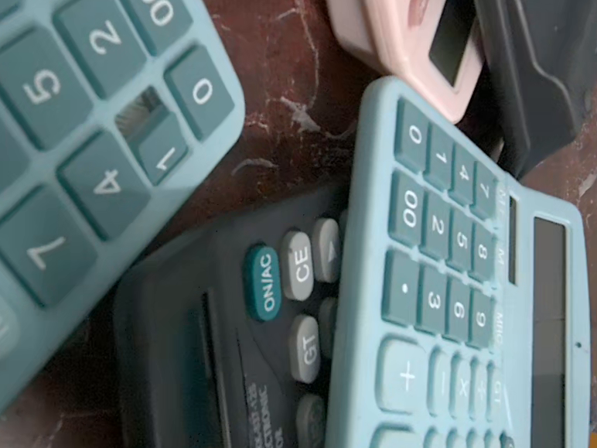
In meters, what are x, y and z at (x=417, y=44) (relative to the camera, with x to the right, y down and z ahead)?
(0.036, -0.054, 0.170)

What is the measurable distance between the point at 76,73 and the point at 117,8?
0.017 meters

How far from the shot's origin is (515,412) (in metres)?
0.213

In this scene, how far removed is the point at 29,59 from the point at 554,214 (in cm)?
22.2

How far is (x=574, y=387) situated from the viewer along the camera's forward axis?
9.38 inches

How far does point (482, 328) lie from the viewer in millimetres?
191

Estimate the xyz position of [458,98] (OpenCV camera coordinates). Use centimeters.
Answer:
(5.5, -4.2, 19.2)

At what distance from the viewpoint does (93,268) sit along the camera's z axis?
0.329 ft

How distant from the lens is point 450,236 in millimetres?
176

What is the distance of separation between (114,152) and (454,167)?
118 millimetres

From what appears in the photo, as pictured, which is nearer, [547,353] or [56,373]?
[56,373]

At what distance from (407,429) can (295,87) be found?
10.0cm

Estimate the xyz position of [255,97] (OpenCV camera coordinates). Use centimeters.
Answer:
(-1.4, -3.6, 15.4)

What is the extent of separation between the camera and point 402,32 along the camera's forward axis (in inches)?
6.19

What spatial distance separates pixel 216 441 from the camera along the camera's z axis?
0.374ft

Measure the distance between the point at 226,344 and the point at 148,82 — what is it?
57 mm

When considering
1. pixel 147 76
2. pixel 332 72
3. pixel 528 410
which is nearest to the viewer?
pixel 147 76

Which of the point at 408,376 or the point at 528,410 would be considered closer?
the point at 408,376

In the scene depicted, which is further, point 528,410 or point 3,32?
point 528,410

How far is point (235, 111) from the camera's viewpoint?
0.438 ft

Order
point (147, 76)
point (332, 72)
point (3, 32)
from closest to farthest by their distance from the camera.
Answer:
point (3, 32), point (147, 76), point (332, 72)

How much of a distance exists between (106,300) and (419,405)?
90 mm

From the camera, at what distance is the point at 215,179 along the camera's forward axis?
0.477 feet
